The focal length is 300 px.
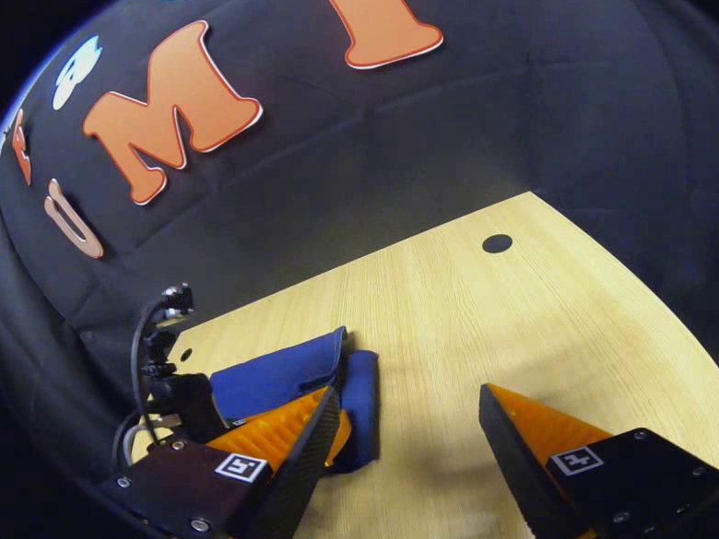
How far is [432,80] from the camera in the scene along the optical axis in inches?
15.31

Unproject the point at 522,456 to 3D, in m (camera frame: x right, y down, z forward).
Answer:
(0.053, 0.075, 0.071)

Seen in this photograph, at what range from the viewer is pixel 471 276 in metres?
0.436

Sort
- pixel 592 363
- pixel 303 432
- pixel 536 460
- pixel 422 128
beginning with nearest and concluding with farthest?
pixel 536 460 → pixel 303 432 → pixel 592 363 → pixel 422 128

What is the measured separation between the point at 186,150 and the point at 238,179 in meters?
0.128

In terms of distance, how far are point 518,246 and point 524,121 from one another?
0.286 m

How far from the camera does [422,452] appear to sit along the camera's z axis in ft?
0.847

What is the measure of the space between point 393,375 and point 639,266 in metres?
0.694

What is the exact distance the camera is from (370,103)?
41.9 centimetres

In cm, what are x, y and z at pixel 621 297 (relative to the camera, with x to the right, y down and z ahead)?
(32.4, 4.2, 26.0)

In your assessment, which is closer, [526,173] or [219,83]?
[219,83]

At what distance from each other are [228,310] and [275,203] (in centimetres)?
40.5

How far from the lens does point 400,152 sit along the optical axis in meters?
0.486

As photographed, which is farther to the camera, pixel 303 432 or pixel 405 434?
pixel 405 434

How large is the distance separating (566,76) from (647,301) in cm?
49.3

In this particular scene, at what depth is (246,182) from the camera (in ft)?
1.679

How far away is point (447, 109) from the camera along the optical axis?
16.81 inches

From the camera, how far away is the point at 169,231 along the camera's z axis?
57.7 cm

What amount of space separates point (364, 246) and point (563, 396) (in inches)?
19.64

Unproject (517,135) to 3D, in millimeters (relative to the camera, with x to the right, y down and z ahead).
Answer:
(296, -296, 457)

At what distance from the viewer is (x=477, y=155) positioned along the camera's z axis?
19.28 inches

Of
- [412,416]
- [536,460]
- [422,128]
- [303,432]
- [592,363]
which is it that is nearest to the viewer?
[536,460]

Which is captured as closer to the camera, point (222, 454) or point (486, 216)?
point (222, 454)
